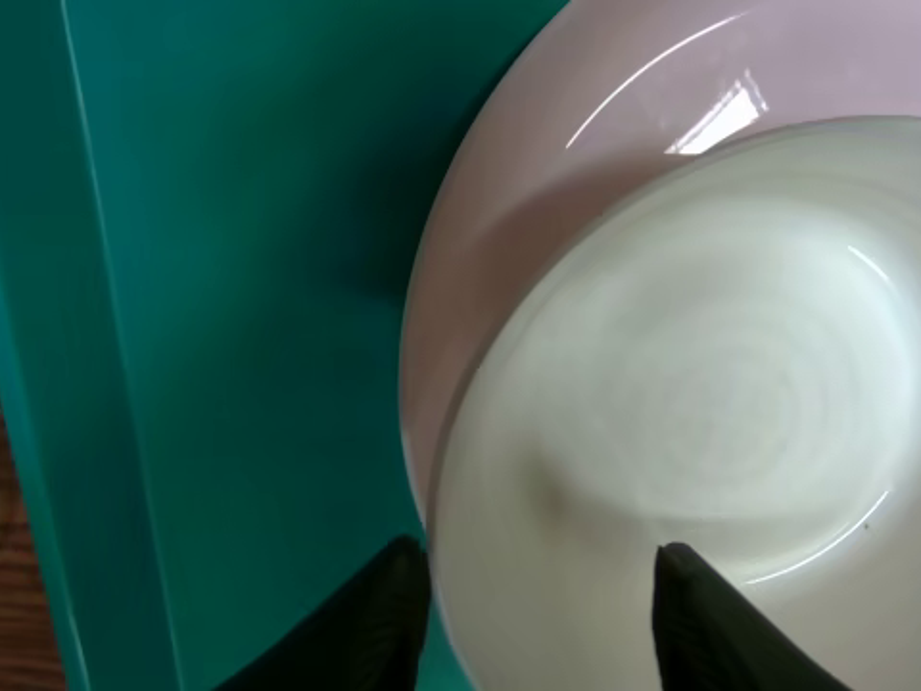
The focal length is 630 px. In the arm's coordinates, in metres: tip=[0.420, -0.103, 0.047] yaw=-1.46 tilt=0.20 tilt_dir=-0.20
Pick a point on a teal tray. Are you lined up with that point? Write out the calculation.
Teal tray: at (198, 144)
Spot straight below the gripper: (526, 457)
Error right in the picture ≈ -0.064 m
Error up in the picture ≈ 0.064 m
Picture right, in the arm's axes = (cos(yaw), sin(yaw)) = (cos(-1.46), sin(-1.46)) = (0.111, -0.994)
Picture up, in the arm's axes = (-sin(yaw), cos(yaw)) = (0.994, 0.111)
Move = error right * picture right + error up * picture up = -0.064 * (0.111, -0.994) + 0.064 * (0.994, 0.111) = (0.057, 0.071) m
Goal = tip + move = (0.420, -0.103) + (0.057, 0.071) = (0.477, -0.032) m
Distance to move = sqrt(0.057^2 + 0.071^2) = 0.091 m
Lined up (within 0.02 m)? 0.091 >= 0.02, so no
